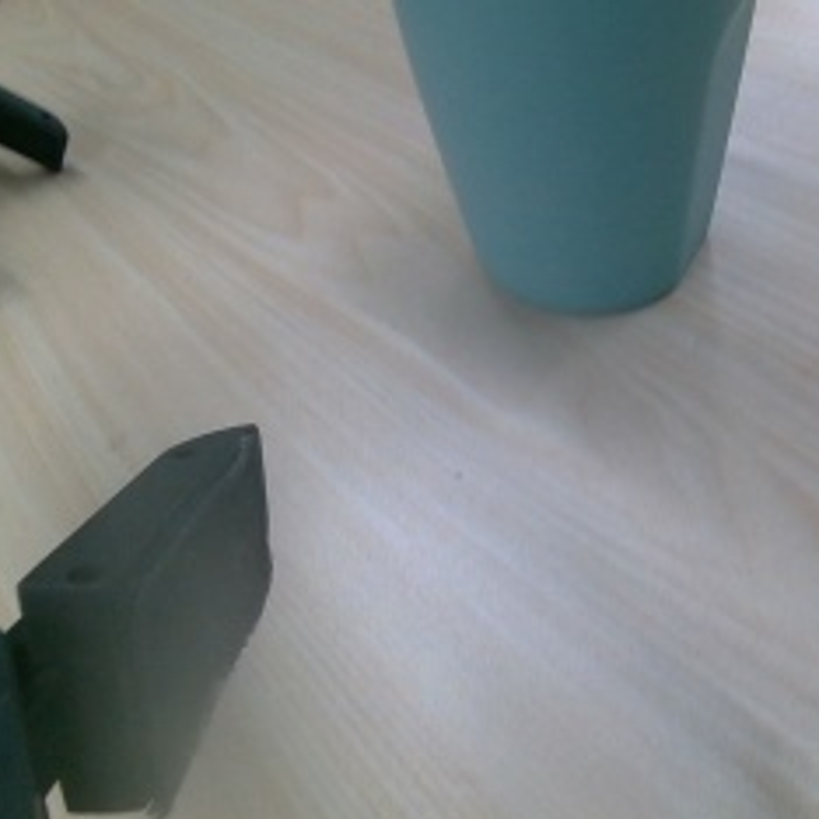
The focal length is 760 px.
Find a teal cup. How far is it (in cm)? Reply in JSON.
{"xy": [579, 89], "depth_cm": 15.7}
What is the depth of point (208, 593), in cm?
7.6
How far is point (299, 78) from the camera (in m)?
0.340
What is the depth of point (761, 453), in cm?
18.1
